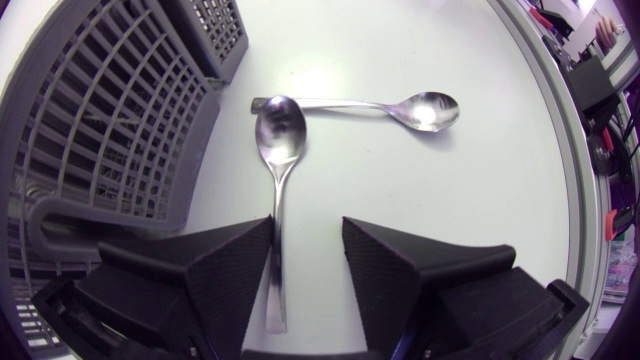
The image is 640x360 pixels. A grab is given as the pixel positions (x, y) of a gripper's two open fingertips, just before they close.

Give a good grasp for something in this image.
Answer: [[414, 74], [435, 165]]

